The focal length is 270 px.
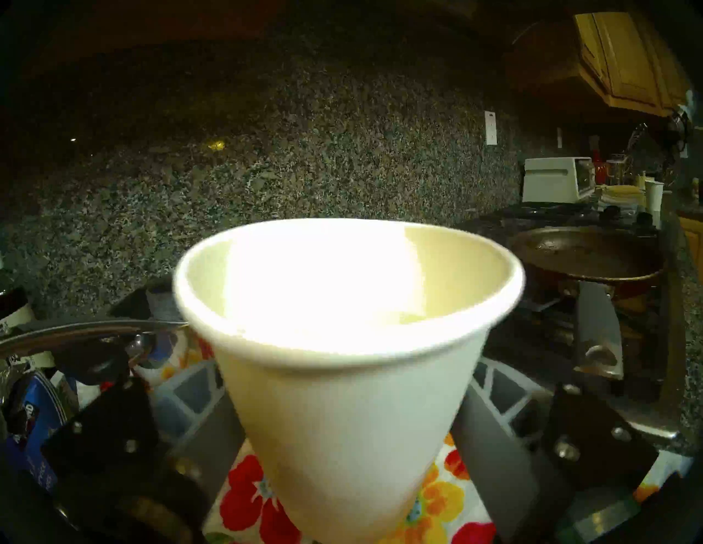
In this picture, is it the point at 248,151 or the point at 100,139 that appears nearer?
the point at 100,139

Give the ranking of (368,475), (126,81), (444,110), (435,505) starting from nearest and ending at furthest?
(368,475) < (435,505) < (126,81) < (444,110)

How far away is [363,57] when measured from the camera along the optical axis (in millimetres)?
522

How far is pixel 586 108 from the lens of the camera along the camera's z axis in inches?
40.30

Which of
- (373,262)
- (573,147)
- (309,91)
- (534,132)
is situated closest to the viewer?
(373,262)

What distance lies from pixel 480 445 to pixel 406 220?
25.72 inches

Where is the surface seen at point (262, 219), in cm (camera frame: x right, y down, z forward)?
(-16.0, -9.8, 47.5)

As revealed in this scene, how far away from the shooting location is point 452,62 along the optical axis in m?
0.676

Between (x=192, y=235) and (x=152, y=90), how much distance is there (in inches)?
9.31

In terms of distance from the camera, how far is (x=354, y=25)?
0.492 m

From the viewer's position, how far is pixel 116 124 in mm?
315

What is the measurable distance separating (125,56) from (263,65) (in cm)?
23.0

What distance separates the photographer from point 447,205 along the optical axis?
769 millimetres

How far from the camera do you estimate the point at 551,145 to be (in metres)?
1.175

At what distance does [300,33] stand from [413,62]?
0.309m

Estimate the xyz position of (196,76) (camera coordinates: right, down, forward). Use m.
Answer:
(-0.246, -0.314, 0.363)

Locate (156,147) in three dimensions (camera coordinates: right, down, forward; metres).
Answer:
(-0.296, -0.191, 0.357)

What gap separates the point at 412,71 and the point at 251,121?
0.438 metres

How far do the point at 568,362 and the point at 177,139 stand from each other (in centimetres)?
56.7

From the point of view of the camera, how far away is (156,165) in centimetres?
36.3

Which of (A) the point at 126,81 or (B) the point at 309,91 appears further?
(B) the point at 309,91

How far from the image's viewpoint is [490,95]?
2.650 feet

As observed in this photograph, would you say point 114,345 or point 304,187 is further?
point 304,187
